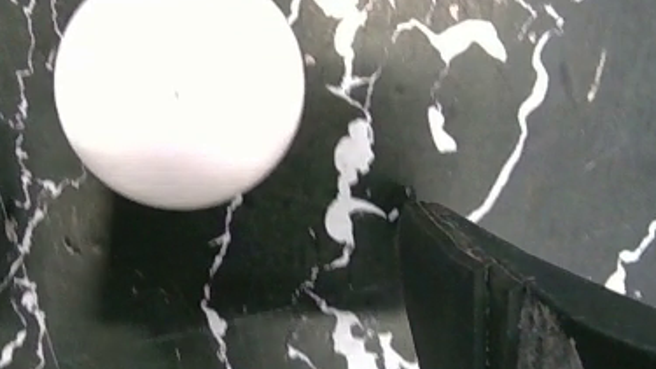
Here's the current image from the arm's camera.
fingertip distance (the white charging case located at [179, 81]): 0.03 m
